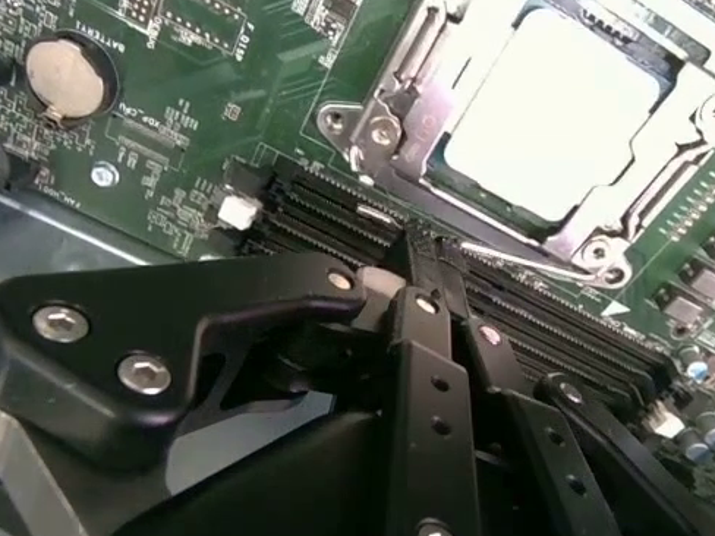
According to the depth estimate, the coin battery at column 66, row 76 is 15.3cm from the camera.
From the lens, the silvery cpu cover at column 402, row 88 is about 14.6cm away.
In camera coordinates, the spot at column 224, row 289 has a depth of 9.2cm.
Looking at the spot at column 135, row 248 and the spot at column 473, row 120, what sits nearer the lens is the spot at column 473, row 120.
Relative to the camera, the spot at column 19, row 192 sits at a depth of 17.4cm.
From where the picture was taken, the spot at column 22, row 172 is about 17.1cm away.
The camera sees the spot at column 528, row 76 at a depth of 13.9cm.
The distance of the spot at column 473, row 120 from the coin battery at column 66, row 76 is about 10.4cm.
